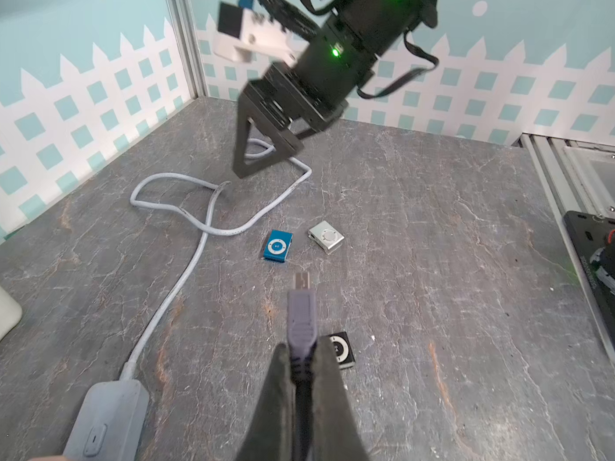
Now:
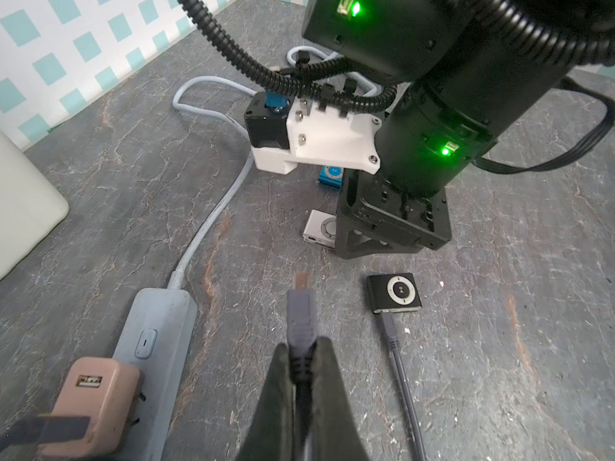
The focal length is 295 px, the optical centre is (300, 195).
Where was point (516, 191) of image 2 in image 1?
[430, 246]
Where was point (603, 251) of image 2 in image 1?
[501, 290]
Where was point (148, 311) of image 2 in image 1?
[99, 406]
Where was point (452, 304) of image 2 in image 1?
[383, 355]
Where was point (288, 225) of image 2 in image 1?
[237, 302]
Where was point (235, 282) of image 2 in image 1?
[187, 365]
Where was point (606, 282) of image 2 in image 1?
[505, 316]
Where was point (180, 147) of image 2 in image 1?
[136, 240]
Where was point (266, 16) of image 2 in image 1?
[217, 115]
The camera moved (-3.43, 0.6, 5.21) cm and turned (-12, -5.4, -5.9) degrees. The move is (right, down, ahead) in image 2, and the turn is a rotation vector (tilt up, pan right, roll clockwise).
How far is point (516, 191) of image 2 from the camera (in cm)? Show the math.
Match in image 1: (430, 246)
Lens distortion: small
Without the rotation = (430, 246) rotated by (12, 5.4, 5.9) degrees = (459, 200)
Parallax in x = 459 - 516 = -57 px
Pixels from centre = 459 - 300 = 159 px
Depth = (focal length * move right - pixels from centre * move ahead) / parallax = (295 * (-3.43) - 159 * 5.21) / (-57) = (-1011.85 - 828.39) / (-57) = -1840.24 / (-57) = 32.3 cm
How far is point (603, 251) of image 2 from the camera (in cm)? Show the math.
Match in image 1: (501, 290)
Lens distortion: small
Without the rotation = (501, 290) rotated by (12, 5.4, 5.9) degrees = (524, 251)
Parallax in x = 524 - 603 = -79 px
Pixels from centre = 524 - 300 = 224 px
Depth = (focal length * move right - pixels from centre * move ahead) / parallax = (295 * (-3.43) - 224 * 5.21) / (-79) = (-1011.85 - 1167.04) / (-79) = -2178.89 / (-79) = 27.6 cm
